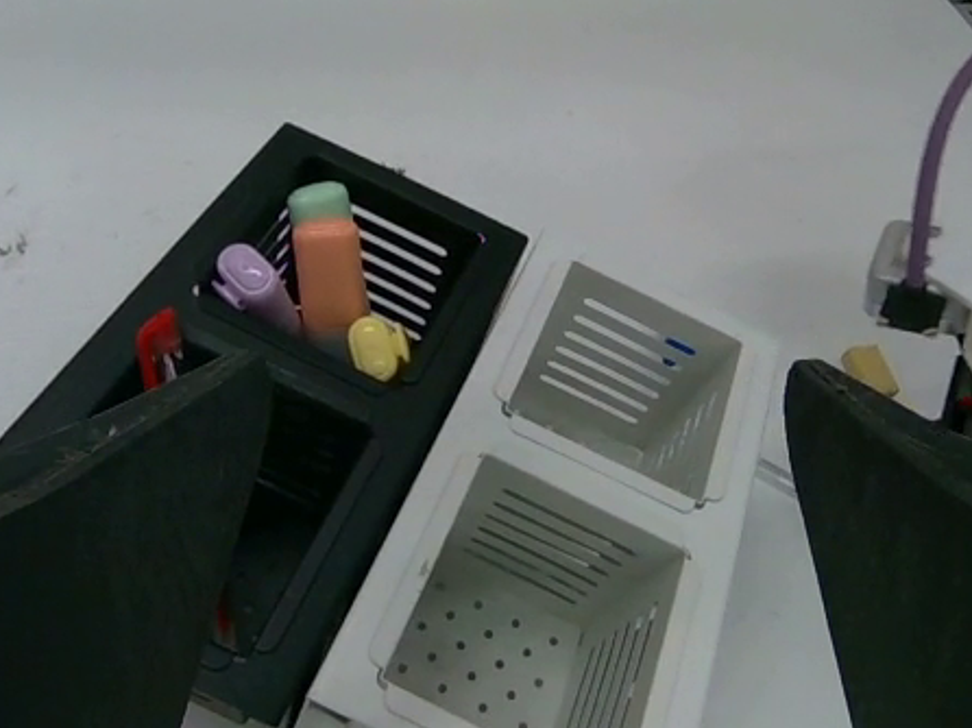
**Estimate how much forward motion is left before the fingertips draw even with the small black compartmented box seen at (351, 437). Measure in cm. A rough figure will do.**
About 5 centimetres

**To get my fingers lined up with the small black compartmented box seen at (351, 437), which way and how far do I move sideways (cm)? A rough figure will do.**
6 centimetres to the left

